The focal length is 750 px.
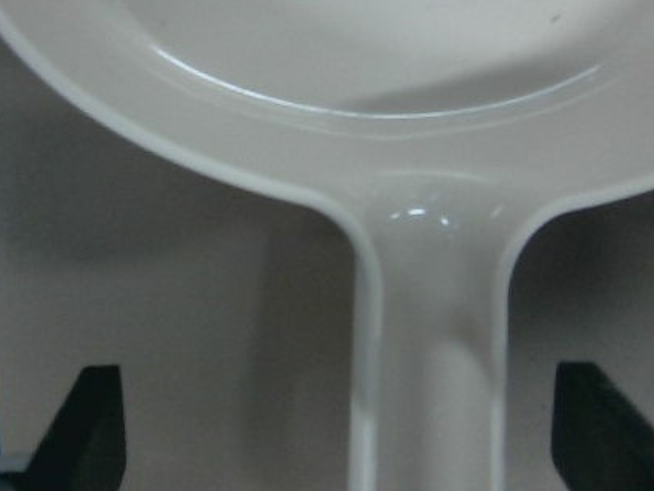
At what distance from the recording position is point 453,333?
0.541ft

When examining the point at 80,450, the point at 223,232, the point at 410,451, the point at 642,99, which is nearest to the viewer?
the point at 80,450

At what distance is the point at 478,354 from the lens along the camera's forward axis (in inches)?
6.53

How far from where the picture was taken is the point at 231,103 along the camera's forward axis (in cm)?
20.2

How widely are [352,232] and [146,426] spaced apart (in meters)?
0.101

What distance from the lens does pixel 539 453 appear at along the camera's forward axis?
0.822ft

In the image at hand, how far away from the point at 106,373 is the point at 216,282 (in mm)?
87

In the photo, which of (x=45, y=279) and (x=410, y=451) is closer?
(x=410, y=451)

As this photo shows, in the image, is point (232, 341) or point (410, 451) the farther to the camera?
point (232, 341)

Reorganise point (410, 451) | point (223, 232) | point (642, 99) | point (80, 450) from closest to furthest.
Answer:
point (80, 450) → point (410, 451) → point (642, 99) → point (223, 232)

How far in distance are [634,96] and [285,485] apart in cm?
15.3

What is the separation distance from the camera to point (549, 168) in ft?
0.600

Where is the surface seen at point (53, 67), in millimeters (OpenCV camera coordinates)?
(-61, -39, 161)

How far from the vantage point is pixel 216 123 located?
0.189 meters

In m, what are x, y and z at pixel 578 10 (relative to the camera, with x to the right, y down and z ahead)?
(0.071, -0.066, 0.211)

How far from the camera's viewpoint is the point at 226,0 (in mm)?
197

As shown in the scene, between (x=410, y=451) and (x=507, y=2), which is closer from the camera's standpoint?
(x=410, y=451)

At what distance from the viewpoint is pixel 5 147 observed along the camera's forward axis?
0.201 m

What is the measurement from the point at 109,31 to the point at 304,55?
2.08 inches

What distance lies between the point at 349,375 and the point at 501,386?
0.071 m

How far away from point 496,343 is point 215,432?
103mm

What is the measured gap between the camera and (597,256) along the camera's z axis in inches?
9.23

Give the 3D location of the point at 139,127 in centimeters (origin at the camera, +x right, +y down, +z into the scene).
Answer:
(-4.2, -2.6, 16.4)
